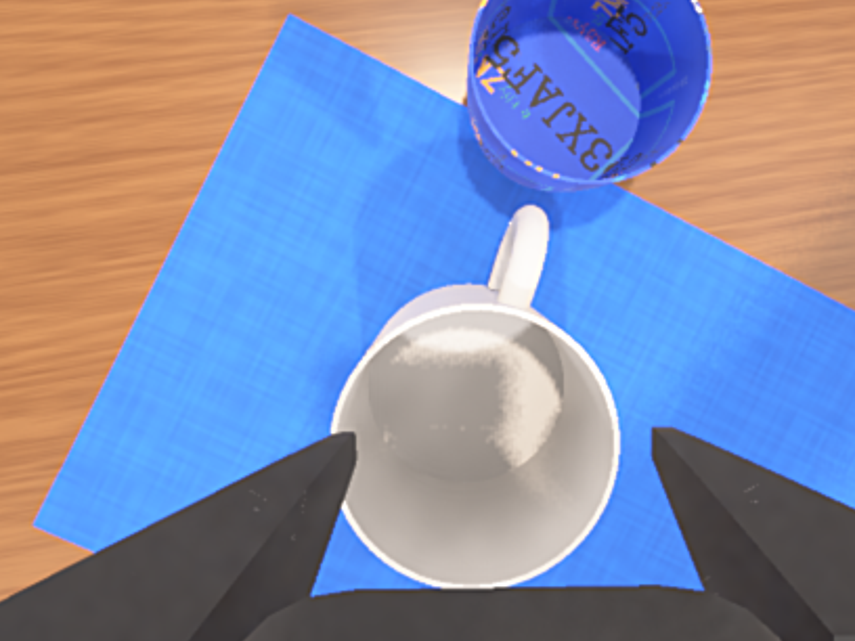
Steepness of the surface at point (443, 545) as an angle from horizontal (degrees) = 90 degrees
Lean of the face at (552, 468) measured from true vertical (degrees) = 0 degrees
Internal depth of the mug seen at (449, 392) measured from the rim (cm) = 7.4 cm
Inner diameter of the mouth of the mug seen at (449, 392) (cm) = 7.8 cm
